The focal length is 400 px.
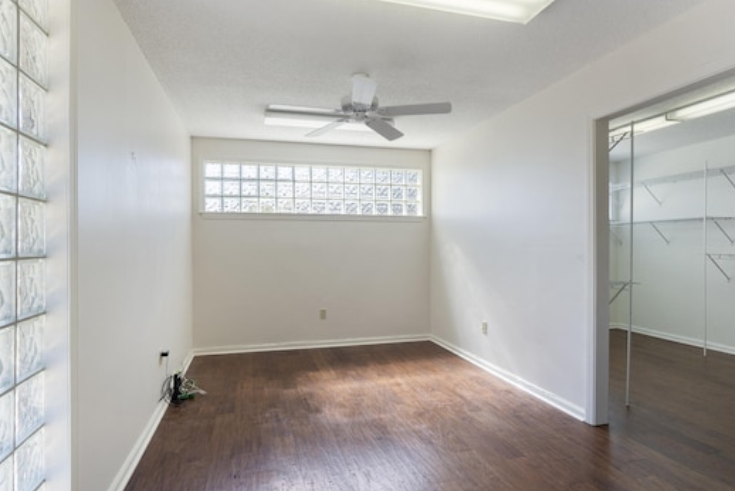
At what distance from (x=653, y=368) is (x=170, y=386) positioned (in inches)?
178

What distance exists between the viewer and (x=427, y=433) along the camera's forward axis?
2651 mm

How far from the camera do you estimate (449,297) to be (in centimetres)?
476

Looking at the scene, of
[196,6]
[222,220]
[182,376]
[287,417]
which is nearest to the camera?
[196,6]

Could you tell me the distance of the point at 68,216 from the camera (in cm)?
143

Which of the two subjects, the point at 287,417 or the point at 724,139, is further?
the point at 724,139

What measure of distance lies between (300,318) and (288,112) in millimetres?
2568

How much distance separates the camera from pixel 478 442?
2540mm

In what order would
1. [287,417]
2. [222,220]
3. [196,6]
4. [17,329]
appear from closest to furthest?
[17,329]
[196,6]
[287,417]
[222,220]

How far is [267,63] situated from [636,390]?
3.91 m

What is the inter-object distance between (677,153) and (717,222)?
98cm

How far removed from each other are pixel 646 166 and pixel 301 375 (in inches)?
208

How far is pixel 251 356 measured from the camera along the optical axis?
4382 millimetres

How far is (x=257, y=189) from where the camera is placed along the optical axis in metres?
4.69

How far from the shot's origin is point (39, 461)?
4.59 feet

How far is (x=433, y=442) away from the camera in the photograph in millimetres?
2539

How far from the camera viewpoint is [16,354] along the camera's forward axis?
4.13ft

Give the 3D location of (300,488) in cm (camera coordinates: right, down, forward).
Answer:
(-35, 124, 203)

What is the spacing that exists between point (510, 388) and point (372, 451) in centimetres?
162

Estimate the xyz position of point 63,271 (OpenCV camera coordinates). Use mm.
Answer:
(-1128, 96, 1424)

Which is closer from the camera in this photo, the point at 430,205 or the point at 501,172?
the point at 501,172

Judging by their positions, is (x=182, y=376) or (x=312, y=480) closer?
(x=312, y=480)

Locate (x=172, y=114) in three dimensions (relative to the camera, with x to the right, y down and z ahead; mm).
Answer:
(-1707, -1147, 3370)
